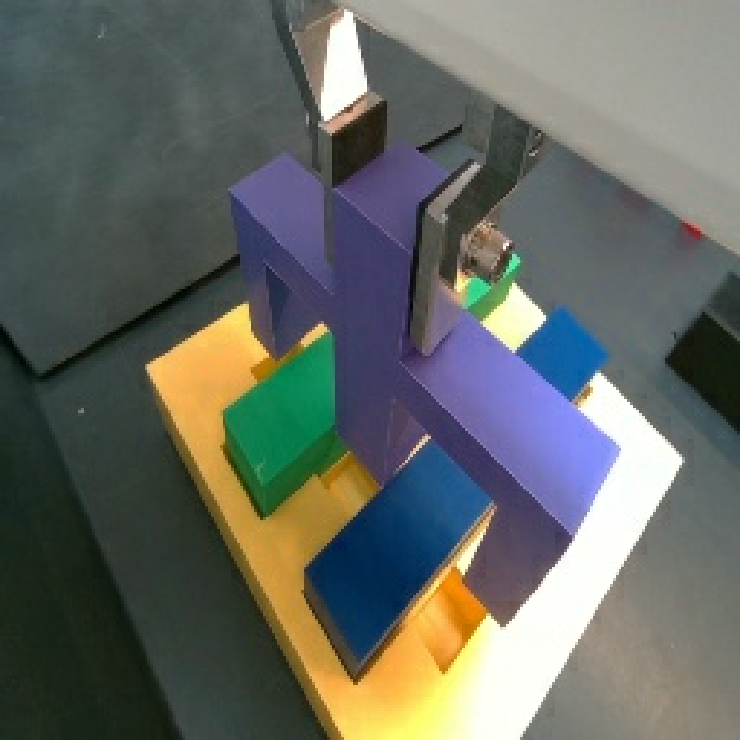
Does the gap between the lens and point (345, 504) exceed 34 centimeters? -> nope
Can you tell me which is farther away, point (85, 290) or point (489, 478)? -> point (85, 290)
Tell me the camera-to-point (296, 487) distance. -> about 23.1 centimeters
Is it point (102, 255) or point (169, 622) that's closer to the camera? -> point (169, 622)
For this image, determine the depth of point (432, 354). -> about 14.7 centimeters
